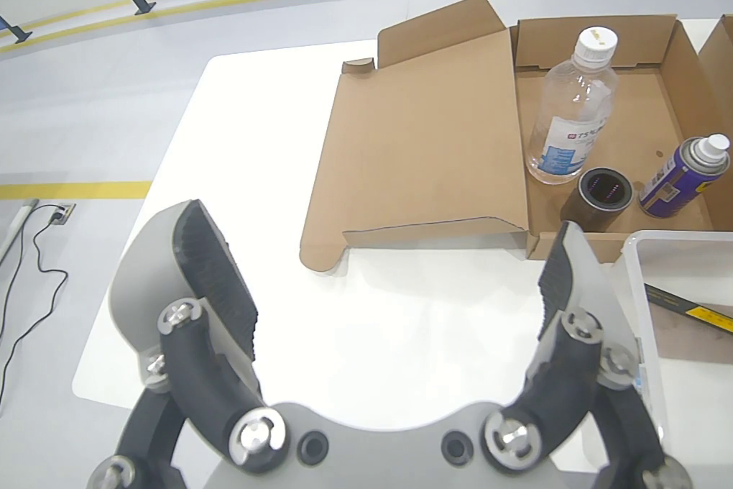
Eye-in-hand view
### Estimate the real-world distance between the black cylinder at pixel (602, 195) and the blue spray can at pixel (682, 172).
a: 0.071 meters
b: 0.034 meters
a: 0.071 meters

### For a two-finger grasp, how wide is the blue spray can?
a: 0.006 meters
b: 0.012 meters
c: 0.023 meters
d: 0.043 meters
d: 0.043 meters

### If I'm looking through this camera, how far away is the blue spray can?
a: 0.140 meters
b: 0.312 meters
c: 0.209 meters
b: 0.312 meters

